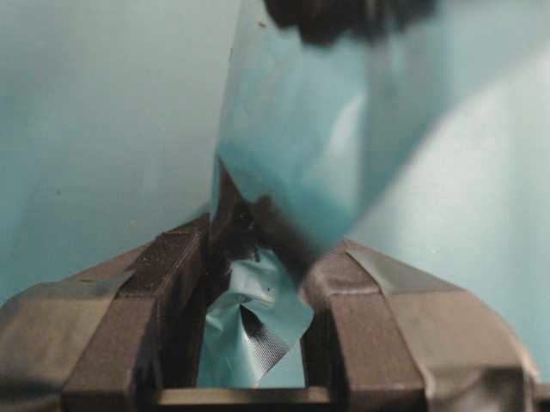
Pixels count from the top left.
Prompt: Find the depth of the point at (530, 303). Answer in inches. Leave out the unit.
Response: 6.2

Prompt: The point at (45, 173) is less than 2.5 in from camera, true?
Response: No.

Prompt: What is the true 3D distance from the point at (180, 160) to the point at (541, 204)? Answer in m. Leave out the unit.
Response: 0.109

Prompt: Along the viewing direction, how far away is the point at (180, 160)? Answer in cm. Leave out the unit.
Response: 16.0

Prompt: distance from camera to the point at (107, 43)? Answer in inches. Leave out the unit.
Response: 6.4

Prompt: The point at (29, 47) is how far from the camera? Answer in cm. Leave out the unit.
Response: 16.2

